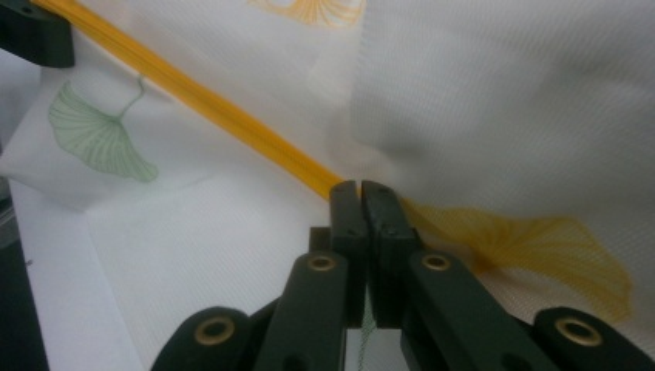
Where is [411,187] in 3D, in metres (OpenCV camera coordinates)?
(0.024, 0.001, 0.096)

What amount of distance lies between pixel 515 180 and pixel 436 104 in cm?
2.5

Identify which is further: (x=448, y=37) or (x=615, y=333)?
(x=448, y=37)

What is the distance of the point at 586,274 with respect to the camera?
7.8cm

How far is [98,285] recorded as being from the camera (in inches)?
5.93

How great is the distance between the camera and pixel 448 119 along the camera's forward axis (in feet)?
0.26

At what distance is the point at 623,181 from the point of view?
0.222ft

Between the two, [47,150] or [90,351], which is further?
[47,150]

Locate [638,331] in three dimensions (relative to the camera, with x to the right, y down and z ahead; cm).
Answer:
(7.1, 3.3, 7.7)

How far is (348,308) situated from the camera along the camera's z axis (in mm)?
74

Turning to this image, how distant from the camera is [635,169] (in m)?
0.07

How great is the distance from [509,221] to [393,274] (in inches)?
1.30

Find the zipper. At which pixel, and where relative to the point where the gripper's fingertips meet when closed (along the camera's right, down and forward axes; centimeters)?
[217, 105], offset (-5.1, -3.7, 1.8)

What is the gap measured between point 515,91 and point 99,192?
187 millimetres

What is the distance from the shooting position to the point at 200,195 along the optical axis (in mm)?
152

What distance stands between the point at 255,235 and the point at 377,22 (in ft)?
0.28

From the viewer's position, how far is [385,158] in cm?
9.7

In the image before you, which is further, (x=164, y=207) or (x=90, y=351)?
(x=164, y=207)
